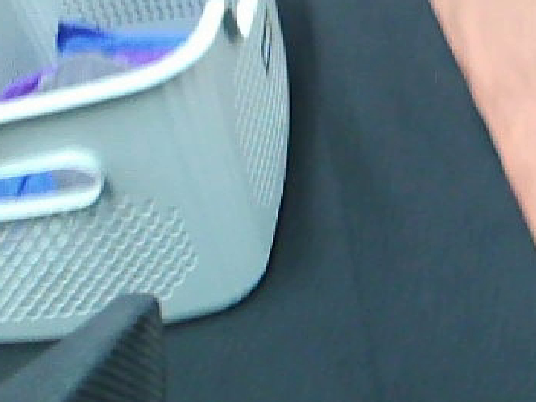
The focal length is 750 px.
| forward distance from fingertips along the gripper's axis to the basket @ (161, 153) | 24.4 centimetres |
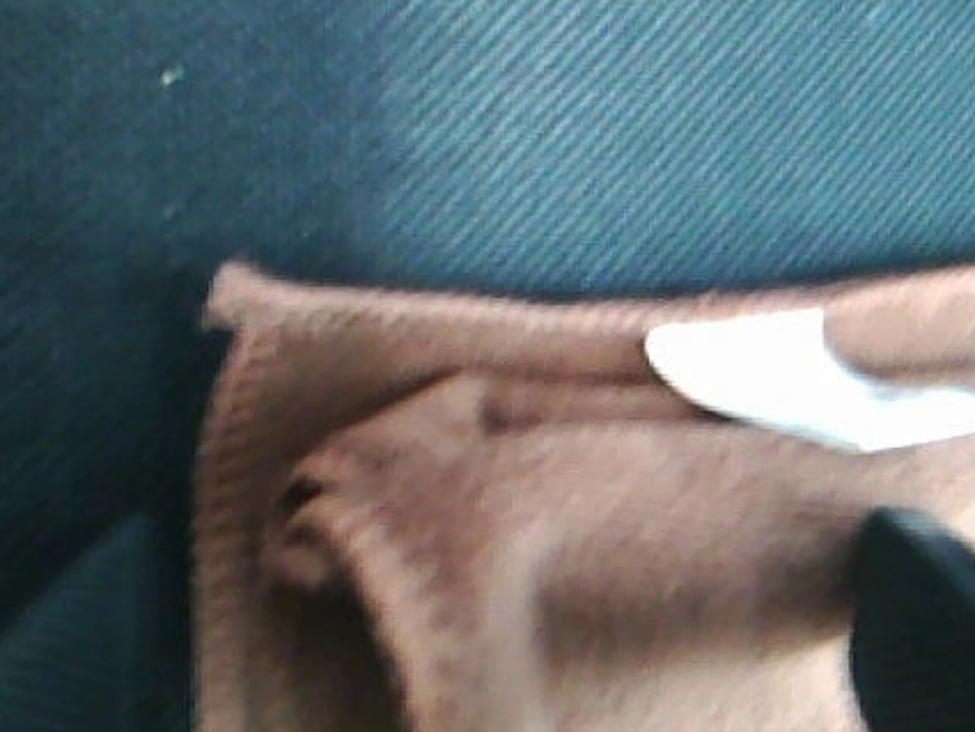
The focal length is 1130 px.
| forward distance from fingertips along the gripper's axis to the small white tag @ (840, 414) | 2.0 centimetres |
